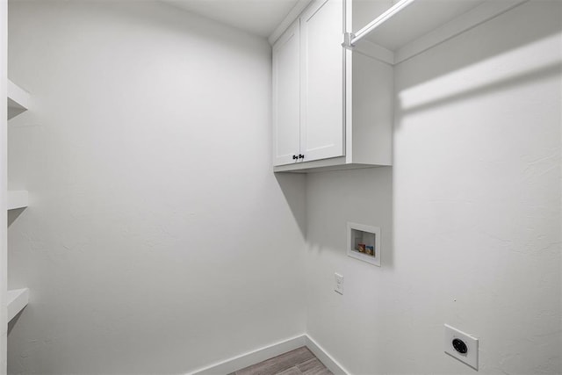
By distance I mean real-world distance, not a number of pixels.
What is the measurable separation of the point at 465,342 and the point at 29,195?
2.05 metres

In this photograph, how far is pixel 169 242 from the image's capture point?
141 centimetres

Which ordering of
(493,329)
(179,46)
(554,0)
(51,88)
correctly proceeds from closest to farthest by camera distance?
(554,0)
(493,329)
(51,88)
(179,46)

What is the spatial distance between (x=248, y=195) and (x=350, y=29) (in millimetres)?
1114

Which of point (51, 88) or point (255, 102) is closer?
point (51, 88)

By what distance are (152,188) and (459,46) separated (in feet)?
5.40

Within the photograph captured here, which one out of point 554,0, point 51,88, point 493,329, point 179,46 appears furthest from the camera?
point 179,46

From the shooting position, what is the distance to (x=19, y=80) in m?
1.11

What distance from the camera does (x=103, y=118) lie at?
125cm

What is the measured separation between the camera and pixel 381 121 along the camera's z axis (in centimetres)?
116

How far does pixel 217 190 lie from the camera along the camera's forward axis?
154cm

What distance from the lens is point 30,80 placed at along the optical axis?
3.69 feet

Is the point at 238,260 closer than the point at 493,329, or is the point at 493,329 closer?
the point at 493,329

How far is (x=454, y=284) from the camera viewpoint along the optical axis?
98 cm

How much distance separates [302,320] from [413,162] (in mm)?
1477

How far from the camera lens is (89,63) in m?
1.22

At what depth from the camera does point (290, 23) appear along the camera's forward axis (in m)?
1.47

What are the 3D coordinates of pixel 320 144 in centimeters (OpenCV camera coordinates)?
(21, -23, 123)

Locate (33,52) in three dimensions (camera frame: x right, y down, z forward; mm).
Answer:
(-1202, -658, 1132)

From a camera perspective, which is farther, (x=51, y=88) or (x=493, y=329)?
(x=51, y=88)

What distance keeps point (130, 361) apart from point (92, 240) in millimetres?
727

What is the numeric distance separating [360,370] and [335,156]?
130cm

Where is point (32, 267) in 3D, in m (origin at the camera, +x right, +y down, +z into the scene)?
(-1.21, 0.39, 1.13)
